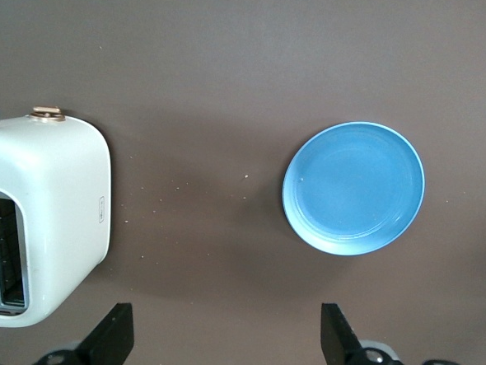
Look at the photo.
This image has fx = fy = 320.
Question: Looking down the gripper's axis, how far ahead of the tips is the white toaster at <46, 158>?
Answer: 16 cm.

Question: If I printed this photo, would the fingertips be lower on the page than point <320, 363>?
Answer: No.

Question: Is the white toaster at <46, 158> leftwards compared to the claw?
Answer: Yes.

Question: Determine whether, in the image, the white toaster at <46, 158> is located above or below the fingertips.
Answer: Above.

